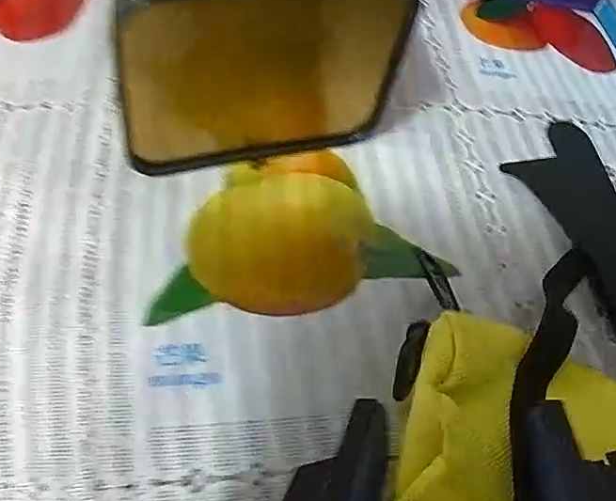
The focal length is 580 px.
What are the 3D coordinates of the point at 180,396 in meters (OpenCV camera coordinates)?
(-0.032, 0.034, 0.135)

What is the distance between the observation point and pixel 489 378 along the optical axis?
0.367 ft

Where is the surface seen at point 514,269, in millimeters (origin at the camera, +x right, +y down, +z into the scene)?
(63, 6, 168)

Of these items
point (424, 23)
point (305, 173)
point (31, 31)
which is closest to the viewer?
point (305, 173)

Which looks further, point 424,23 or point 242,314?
point 424,23

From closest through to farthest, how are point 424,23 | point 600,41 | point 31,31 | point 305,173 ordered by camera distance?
point 305,173, point 31,31, point 424,23, point 600,41

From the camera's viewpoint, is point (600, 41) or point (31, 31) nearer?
point (31, 31)

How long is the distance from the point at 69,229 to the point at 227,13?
74 mm

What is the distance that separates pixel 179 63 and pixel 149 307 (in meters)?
0.062

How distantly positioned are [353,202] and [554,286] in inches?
2.63

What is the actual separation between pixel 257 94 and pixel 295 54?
0.016 meters

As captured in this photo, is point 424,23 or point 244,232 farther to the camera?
point 424,23

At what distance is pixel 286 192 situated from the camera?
0.571 feet

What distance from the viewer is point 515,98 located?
0.702 feet

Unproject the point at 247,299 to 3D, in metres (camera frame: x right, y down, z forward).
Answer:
(-0.016, 0.013, 0.152)

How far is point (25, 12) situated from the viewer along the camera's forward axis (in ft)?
0.676

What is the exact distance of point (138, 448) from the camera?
12.7 centimetres

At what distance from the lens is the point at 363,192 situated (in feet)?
0.582

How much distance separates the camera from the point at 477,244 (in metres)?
0.171

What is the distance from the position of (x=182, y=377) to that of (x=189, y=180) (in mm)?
62

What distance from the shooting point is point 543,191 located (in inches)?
7.35

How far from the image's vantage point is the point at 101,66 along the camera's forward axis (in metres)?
0.193

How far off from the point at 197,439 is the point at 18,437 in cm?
4.6
